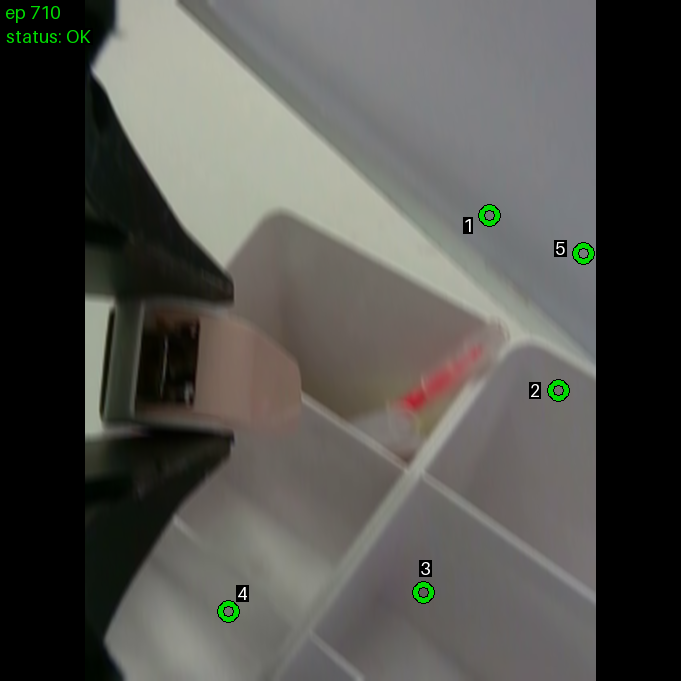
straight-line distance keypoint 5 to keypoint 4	11 inches
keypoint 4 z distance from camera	10 inches
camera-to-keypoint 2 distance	7 inches
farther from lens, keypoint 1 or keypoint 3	keypoint 1
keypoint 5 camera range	14 inches
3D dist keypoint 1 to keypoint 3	10 inches
